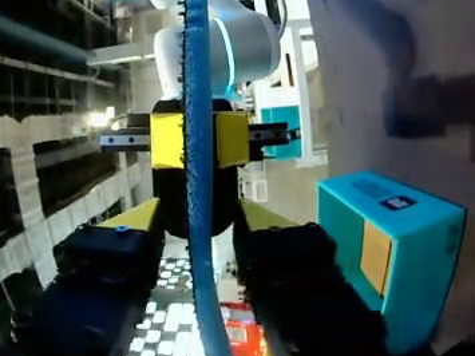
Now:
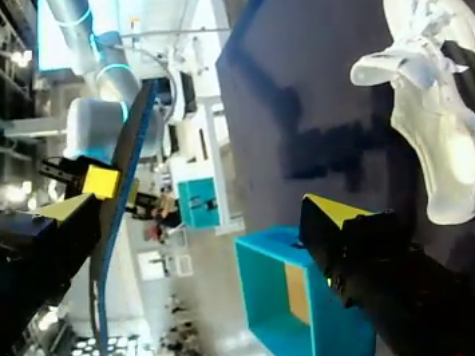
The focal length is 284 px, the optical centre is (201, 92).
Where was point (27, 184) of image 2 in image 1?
[110, 109]
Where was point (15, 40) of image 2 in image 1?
out of view
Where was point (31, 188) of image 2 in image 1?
[114, 113]
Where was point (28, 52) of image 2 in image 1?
out of view
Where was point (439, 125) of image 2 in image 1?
out of view
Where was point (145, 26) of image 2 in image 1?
out of view
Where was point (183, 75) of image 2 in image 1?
out of view
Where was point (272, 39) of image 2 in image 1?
out of view
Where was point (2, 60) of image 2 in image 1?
out of view
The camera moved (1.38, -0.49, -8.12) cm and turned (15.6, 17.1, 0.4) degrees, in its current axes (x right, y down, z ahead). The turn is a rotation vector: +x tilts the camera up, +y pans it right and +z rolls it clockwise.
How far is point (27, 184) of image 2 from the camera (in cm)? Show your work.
Same point in image 1: (110, 109)
Lens distortion: too large to triangulate
Estimated depth ≈ 644.7 cm
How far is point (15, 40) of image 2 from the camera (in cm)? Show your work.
Same point in image 1: out of view, so can't triangulate
Estimated depth ≈ 573.2 cm
